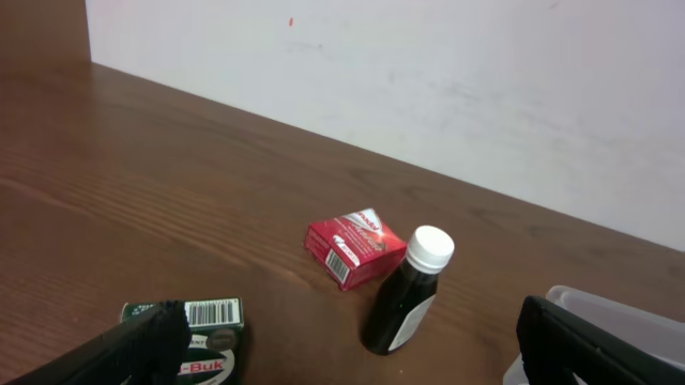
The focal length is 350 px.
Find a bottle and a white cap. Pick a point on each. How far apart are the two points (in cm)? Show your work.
Bottle: pixel (408, 290), depth ≈ 25.5 cm
White cap: pixel (431, 245), depth ≈ 24.3 cm
Difference in the image plane ≈ 3.8 cm
Depth difference = 25.5 - 24.3 = 1.2 cm
Distance = √(difference in the image plane² + depth difference²) = √(3.8² + 1.2²) = 4.0 cm
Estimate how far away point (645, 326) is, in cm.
26.0
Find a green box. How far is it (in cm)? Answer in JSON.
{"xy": [210, 365], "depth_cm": 21.5}
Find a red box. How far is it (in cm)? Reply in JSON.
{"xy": [353, 244], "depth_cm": 33.6}
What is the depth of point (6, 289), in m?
0.251
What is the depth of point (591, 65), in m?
0.509
